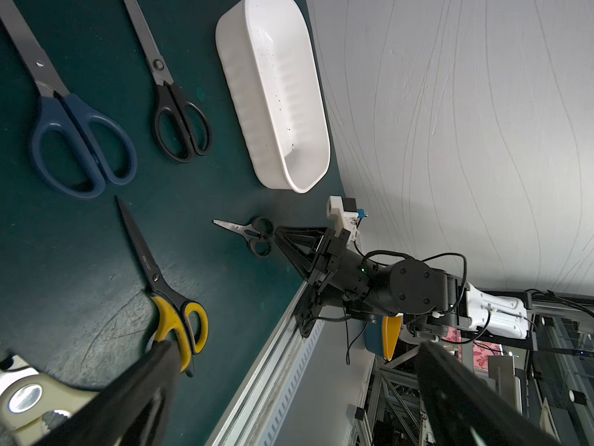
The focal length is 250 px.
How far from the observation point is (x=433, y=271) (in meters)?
0.33

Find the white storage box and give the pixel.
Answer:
[274, 89]

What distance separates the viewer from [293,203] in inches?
18.16

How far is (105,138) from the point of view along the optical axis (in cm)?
20.8

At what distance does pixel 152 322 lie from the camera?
0.796 ft

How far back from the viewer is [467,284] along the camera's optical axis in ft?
1.27

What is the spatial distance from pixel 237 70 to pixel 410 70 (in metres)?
0.42

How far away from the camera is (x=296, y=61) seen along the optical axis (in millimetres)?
395

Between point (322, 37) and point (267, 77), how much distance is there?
285 mm

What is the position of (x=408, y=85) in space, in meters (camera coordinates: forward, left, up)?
(0.552, -0.252, 0.291)

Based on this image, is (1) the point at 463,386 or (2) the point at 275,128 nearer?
(1) the point at 463,386

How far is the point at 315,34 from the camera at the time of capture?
580 millimetres

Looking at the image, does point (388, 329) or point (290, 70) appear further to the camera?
point (388, 329)

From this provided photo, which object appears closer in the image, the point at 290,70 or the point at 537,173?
the point at 290,70

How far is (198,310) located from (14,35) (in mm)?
247

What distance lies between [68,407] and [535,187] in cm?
80.0

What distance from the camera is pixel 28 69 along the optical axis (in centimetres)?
16.7

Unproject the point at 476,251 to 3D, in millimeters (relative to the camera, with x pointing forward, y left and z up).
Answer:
(659, -476, -69)
